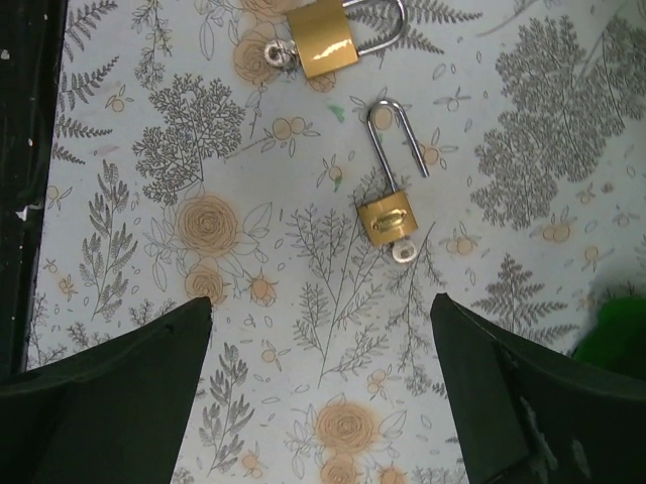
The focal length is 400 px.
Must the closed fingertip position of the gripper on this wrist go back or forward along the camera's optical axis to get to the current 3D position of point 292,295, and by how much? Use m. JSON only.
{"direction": "forward", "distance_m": 0.114}

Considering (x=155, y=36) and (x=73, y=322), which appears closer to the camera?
(x=155, y=36)

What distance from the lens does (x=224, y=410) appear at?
0.28 m

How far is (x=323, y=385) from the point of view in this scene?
277 mm

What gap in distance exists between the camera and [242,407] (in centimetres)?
28.4

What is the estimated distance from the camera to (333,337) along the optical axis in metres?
0.27

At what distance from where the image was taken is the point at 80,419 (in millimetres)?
70

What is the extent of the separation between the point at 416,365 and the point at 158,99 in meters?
0.24

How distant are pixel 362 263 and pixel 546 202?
11.9 centimetres

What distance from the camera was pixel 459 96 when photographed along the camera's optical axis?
0.756ft

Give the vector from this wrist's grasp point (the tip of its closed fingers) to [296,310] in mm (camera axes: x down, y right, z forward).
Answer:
(23, -17, 116)

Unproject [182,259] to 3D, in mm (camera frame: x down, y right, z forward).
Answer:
(9, -93, 261)

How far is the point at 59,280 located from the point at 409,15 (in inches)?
11.03

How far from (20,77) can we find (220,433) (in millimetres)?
271

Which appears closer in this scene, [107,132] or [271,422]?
[107,132]

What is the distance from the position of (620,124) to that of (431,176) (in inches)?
4.43

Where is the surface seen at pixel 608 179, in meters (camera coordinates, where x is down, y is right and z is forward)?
(-0.040, 0.172, 0.237)

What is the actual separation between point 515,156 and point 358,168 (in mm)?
94

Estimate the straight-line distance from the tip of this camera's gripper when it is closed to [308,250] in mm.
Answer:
108

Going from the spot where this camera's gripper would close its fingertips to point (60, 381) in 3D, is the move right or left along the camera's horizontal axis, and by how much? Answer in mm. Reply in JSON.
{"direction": "left", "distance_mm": 43}

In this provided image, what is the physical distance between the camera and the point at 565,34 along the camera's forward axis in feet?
0.72

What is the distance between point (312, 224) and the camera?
0.25m

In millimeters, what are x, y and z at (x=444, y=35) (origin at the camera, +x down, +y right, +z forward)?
(-120, 69, 224)

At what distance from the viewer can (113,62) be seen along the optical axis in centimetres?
23.5

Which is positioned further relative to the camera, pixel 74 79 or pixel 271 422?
pixel 271 422
